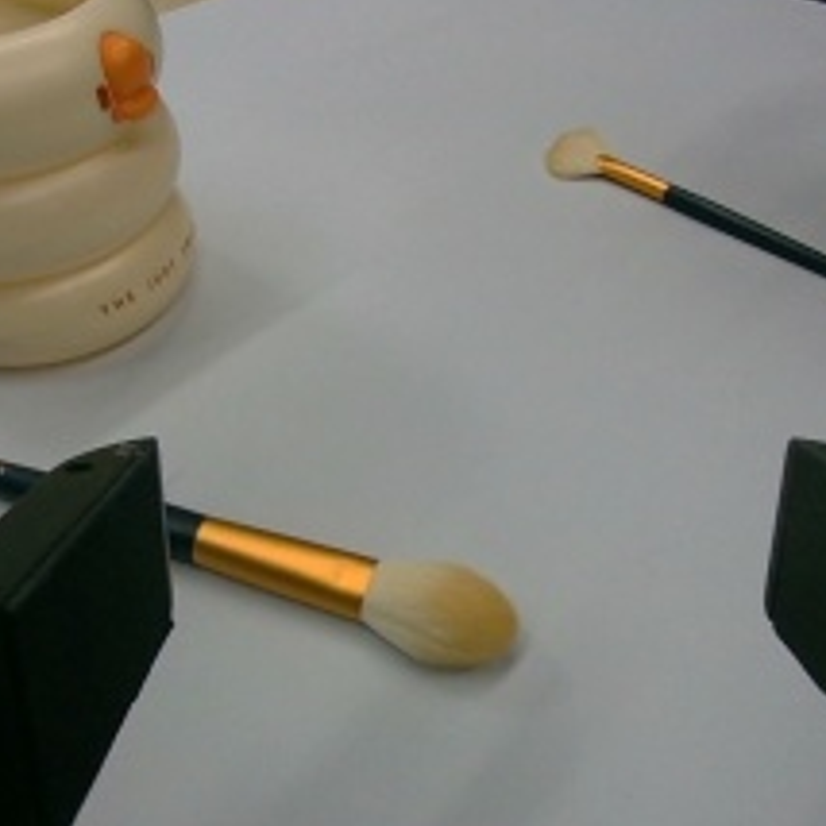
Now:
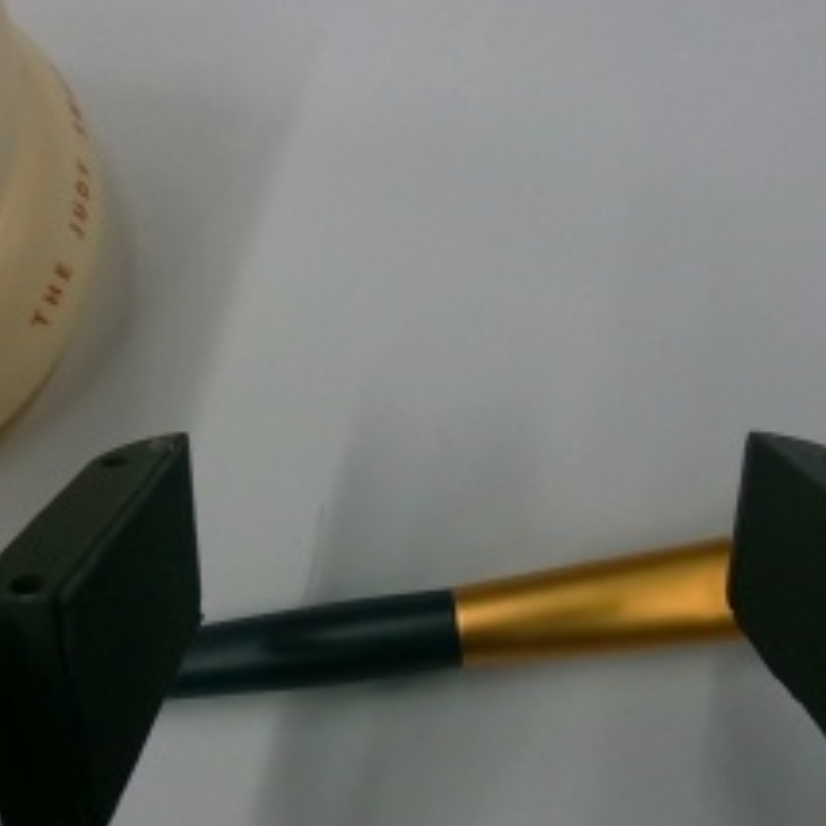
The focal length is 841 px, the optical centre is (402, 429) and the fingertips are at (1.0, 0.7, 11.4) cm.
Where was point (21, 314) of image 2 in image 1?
[96, 302]
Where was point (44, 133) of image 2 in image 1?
[161, 238]
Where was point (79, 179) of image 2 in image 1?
[166, 266]
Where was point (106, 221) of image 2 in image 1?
[175, 294]
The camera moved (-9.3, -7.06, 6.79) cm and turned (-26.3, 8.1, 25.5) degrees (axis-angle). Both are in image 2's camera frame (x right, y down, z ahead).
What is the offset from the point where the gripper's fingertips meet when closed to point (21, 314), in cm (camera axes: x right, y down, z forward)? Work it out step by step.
In image 1: (96, 302)
Lens distortion: small
Corrected for the turn = (96, 302) rotated by (26.3, -8.1, -25.5) degrees = (-237, 59)
Shift in x = -237 - 21 = -258 px
Pixels from centre = -237 - 402 = -639 px
Depth = (focal length * move right - pixels from centre * move ahead) / shift = (841 * (-9.3) - (-639) * 6.79) / (-258) = (-7821.3 - (-4338.81)) / (-258) = -3482.49 / (-258) = 13.5 cm
Right of the camera = (x - centre x) * depth / focal length = (21 - 402) * 13.5 / 841 = -6.1 cm
Down from the camera = (y - centre y) * depth / focal length = (314 - 429) * 13.5 / 841 = -1.8 cm
From the fingertips = (right, down, depth) - fingertips = (-6.1, -1.8, 13.5) - (1.0, 0.7, 11.4) = (-7.1, -2.5, 2.1) cm
If I closed now, would that point be between the fingertips? no
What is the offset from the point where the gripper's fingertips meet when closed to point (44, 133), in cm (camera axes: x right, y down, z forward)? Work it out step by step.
In image 1: (161, 238)
Lens distortion: small
Corrected for the turn = (161, 238) rotated by (26.3, -8.1, -25.5) degrees = (-220, -60)
Shift in x = -220 - 44 = -264 px
Pixels from centre = -220 - 402 = -622 px
Depth = (focal length * move right - pixels from centre * move ahead) / shift = (841 * (-9.3) - (-622) * 6.79) / (-264) = (-7821.3 - (-4223.38)) / (-264) = -3597.92 / (-264) = 13.6 cm
Right of the camera = (x - centre x) * depth / focal length = (44 - 402) * 13.6 / 841 = -5.8 cm
Down from the camera = (y - centre y) * depth / focal length = (133 - 429) * 13.6 / 841 = -4.8 cm
From the fingertips = (right, down, depth) - fingertips = (-5.8, -4.8, 13.6) - (1.0, 0.7, 11.4) = (-6.8, -5.5, 2.2) cm
If I closed now, would that point be between the fingertips? no
